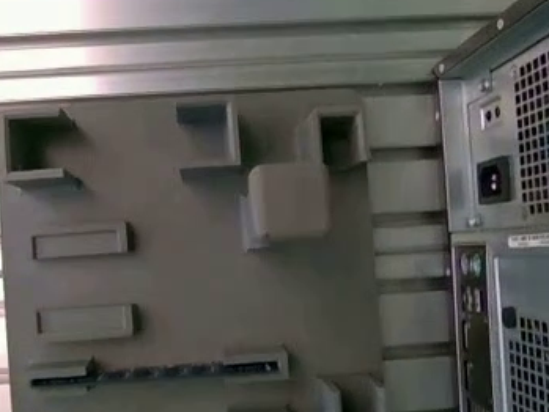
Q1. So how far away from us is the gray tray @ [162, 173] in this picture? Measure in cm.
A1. ~35.9 cm

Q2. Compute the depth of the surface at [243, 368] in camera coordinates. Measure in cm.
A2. ~33.6 cm

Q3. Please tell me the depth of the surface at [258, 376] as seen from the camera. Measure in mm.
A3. ~336 mm

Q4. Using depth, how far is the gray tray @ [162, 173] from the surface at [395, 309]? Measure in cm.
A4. ~16.0 cm

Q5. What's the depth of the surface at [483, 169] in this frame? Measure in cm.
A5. ~35.6 cm

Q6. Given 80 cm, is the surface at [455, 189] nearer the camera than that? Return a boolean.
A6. true

